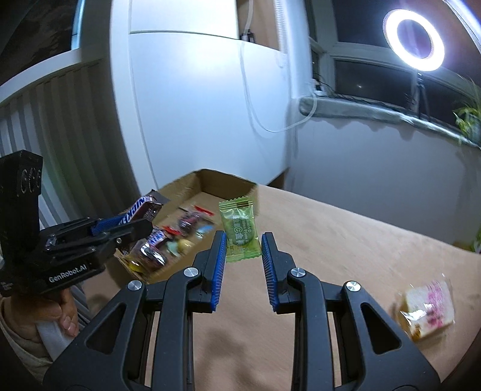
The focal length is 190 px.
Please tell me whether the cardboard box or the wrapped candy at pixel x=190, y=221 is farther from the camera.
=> the cardboard box
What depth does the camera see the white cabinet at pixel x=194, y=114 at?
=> 38.0 cm
